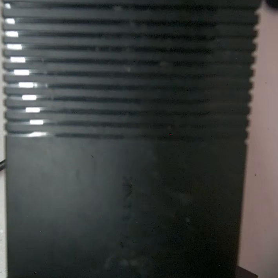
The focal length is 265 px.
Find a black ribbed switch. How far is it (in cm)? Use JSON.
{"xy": [123, 68], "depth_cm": 6.8}
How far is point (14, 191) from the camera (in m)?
0.072
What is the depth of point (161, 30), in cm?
6.7
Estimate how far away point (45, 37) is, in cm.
6.8
